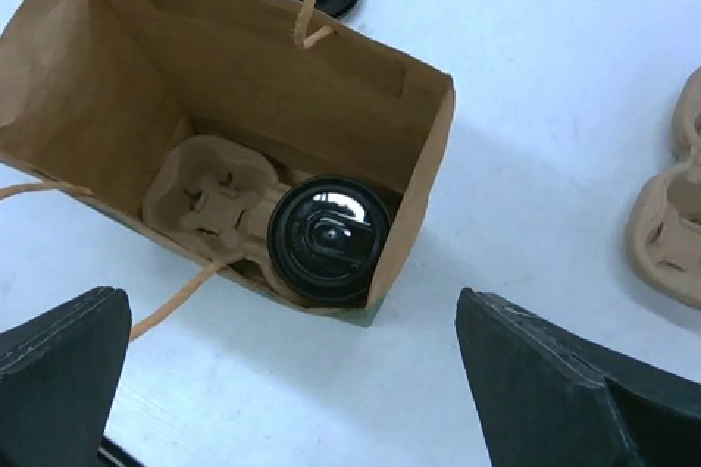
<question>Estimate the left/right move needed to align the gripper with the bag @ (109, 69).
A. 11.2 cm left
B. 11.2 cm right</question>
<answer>A</answer>
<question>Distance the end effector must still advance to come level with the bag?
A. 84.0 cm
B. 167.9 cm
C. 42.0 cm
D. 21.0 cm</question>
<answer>D</answer>
